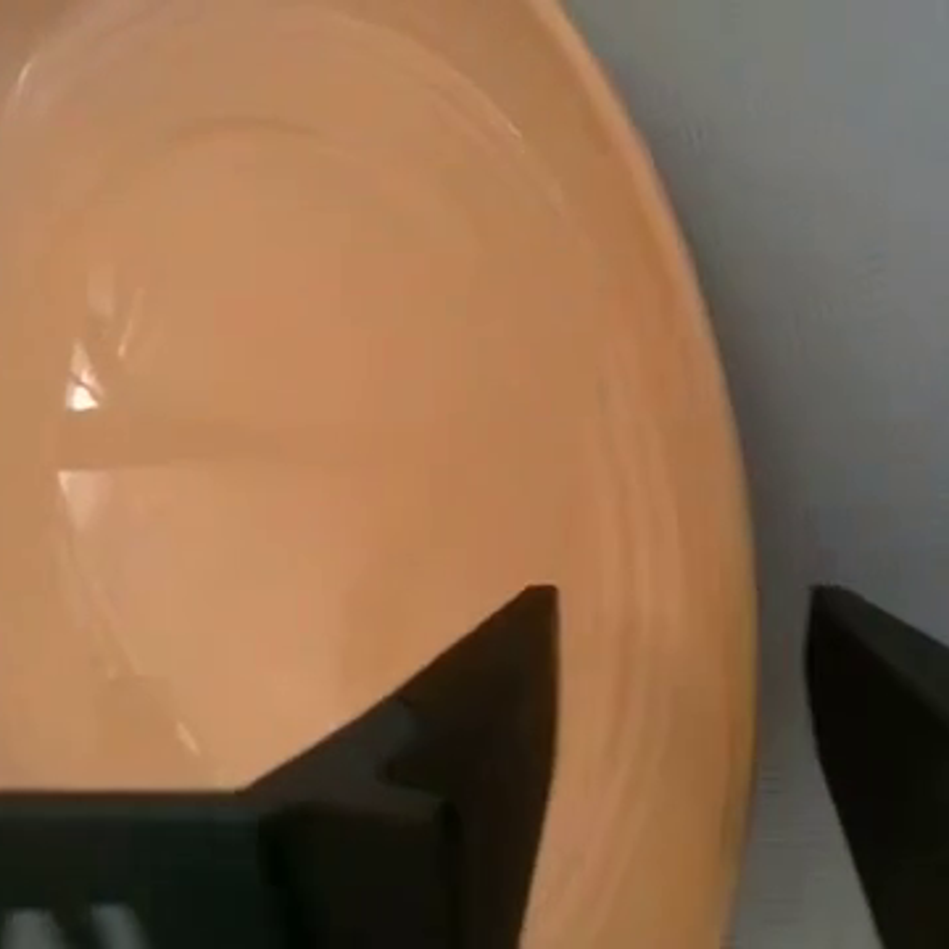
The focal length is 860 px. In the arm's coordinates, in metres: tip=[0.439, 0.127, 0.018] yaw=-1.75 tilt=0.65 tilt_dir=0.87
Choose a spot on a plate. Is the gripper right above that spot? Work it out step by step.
Plate: pixel (251, 378)
Where the gripper would land: (735, 604)
Gap right in the picture ≈ -0.097 m
Gap up in the picture ≈ 0.035 m
Picture right, in the arm's axes = (cos(yaw), sin(yaw)) = (cos(-1.75), sin(-1.75)) = (-0.178, -0.984)
Picture up, in the arm's axes = (-sin(yaw), cos(yaw)) = (0.984, -0.178)
Move = gap right × picture right + gap up × picture up = -0.097 × (-0.178, -0.984) + 0.035 × (0.984, -0.178) = (0.052, 0.089) m
New position = tip + move = (0.439, 0.127) + (0.052, 0.089) = (0.491, 0.216) m
Distance to move = √(0.052² + 0.089²) = 0.103 m
Lined up (within 0.02 m)? 0.103 ≥ 0.02, so no
